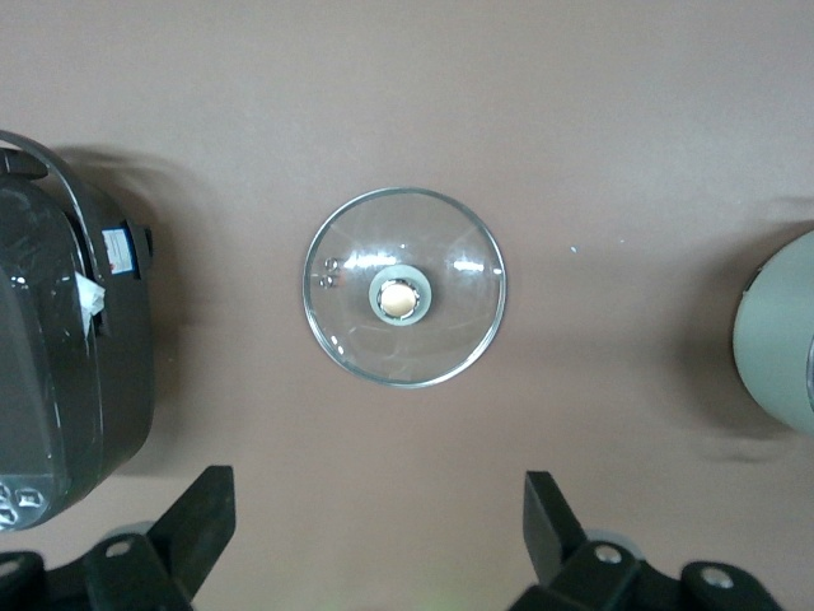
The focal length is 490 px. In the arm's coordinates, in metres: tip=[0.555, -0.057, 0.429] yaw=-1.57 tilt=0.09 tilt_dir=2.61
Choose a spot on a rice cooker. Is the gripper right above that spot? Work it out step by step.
Rice cooker: at (64, 369)
Spot straight below the gripper: (417, 309)
Gap right in the image ≈ -0.317 m
Gap up in the image ≈ -0.030 m
Image right, in the arm's axes = (cos(yaw), sin(yaw)) = (cos(-1.57), sin(-1.57)) = (0.001, -1.000)
Image up, in the arm's axes = (-sin(yaw), cos(yaw)) = (1.000, 0.001)
Move = gap right × image right + gap up × image up = -0.317 × (0.001, -1.000) + (-0.030) × (1.000, 0.001) = (-0.030, 0.317) m
New position = tip + move = (0.555, -0.057) + (-0.030, 0.317) = (0.525, 0.260) m
Distance to move = √((-0.030)² + 0.317²) = 0.318 m
Lined up (within 0.02 m)? 0.318 ≥ 0.02, so no
